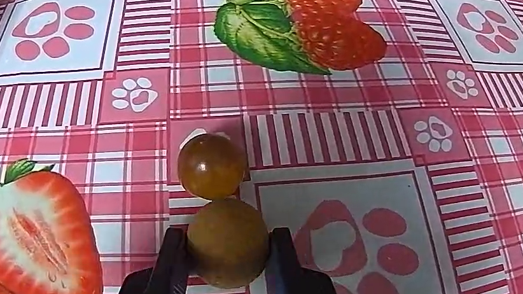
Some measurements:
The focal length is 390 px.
Query: Determine the physical width of the brown-green round fruit seen at [226, 237].
Result: 0.9 inches
Query: I'd like the distance from the camera to the brown-green round fruit seen at [226, 237].
(a) 6.8 inches
(b) 2.7 inches
(c) 10.7 inches
(d) 4.3 inches
Result: d
